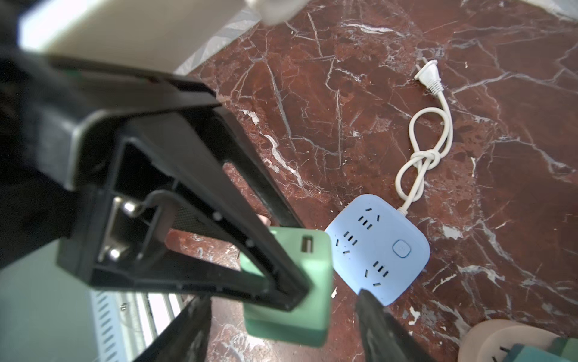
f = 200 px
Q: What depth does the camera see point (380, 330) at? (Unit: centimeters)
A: 7.0 centimeters
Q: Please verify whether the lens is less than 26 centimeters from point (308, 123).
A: no
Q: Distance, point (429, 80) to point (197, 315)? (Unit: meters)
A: 0.396 meters
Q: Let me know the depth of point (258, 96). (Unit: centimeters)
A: 40.0 centimeters
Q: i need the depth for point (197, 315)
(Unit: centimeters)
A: 7.8 centimeters
